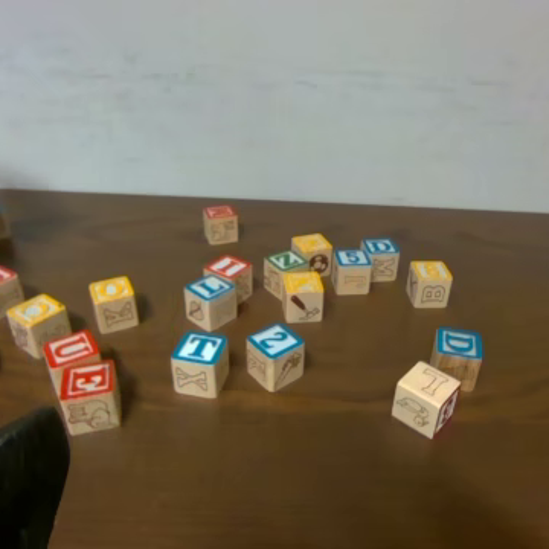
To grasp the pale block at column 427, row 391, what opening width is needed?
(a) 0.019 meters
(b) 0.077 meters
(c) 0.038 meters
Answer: c
